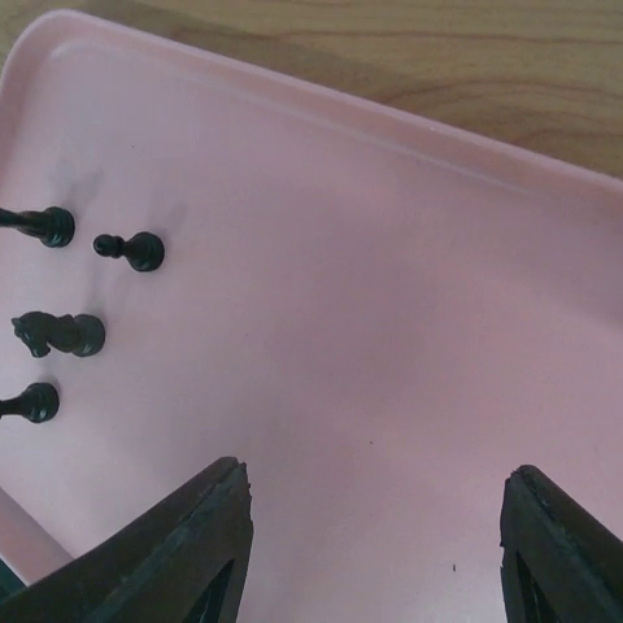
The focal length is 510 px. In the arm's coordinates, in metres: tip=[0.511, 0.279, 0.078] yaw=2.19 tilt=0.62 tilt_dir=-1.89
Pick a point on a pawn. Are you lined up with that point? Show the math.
Pawn: at (143, 249)
Spot straight below the gripper: (461, 434)
Gap right in the picture ≈ -0.118 m
Gap up in the picture ≈ 0.060 m
Picture right, in the arm's axes = (cos(yaw), sin(yaw)) = (cos(2.19), sin(2.19)) = (-0.580, 0.814)
Picture up, in the arm's axes = (-sin(yaw), cos(yaw)) = (-0.814, -0.580)
Move = gap right · picture right + gap up · picture up = -0.118 · (-0.580, 0.814) + 0.060 · (-0.814, -0.580) = (0.020, -0.131) m
New position = tip + move = (0.511, 0.279) + (0.020, -0.131) = (0.531, 0.148) m
Length of the move = √(0.020² + (-0.131)²) = 0.133 m
Lined up (within 0.02 m)? 0.133 ≥ 0.02, so no
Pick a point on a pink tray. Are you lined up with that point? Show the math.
Pink tray: at (399, 308)
Spot straight below the gripper: (461, 434)
Gap right in the picture ≈ -0.019 m
Gap up in the picture ≈ 0.037 m
Picture right, in the arm's axes = (cos(yaw), sin(yaw)) = (cos(2.19), sin(2.19)) = (-0.580, 0.814)
Picture up, in the arm's axes = (-sin(yaw), cos(yaw)) = (-0.814, -0.580)
Move = gap right · picture right + gap up · picture up = -0.019 · (-0.580, 0.814) + 0.037 · (-0.814, -0.580) = (-0.019, -0.037) m
New position = tip + move = (0.511, 0.279) + (-0.019, -0.037) = (0.492, 0.242) m
Length of the move = √((-0.019)² + (-0.037)²) = 0.042 m
Lined up (within 0.02 m)? 0.042 ≥ 0.02, so no
